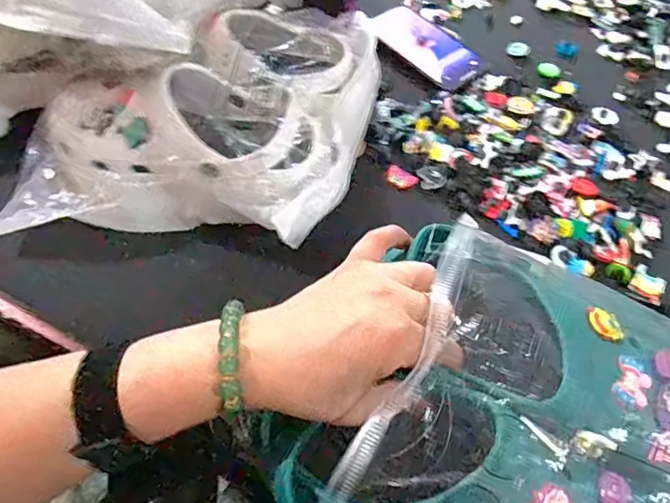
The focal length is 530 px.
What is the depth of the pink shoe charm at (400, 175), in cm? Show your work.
Edges: (386, 170), (415, 186)
Physical size parallel to the image plane: about 3.4 cm
Size in pixels = sqrt((415 - 386)^2 + (186 - 170)^2) = 33 px
Distance from the camera = focal length * physical size / size in pixels = 530 * 3.4 / 33 = 54.6 cm
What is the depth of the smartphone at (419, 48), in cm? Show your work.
Edges: (382, 13), (471, 79)
Physical size parallel to the image plane: about 13.5 cm
Size in pixels = sqrt((471 - 382)^2 + (79 - 13)^2) = 111 px
Distance from the camera = focal length * physical size / size in pixels = 530 * 13.5 / 111 = 64.5 cm
